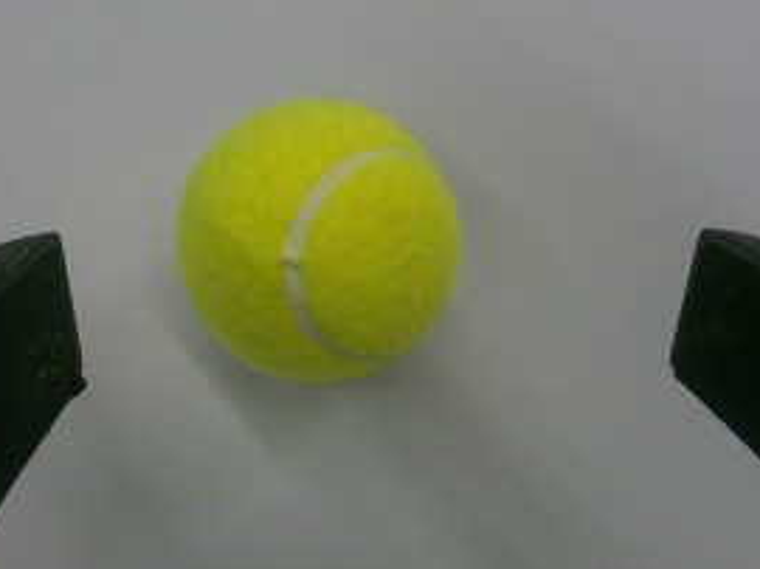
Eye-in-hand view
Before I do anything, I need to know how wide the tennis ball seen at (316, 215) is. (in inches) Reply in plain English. Close to 2.3 in.
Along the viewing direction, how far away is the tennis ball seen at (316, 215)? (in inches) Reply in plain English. Around 4.6 in.
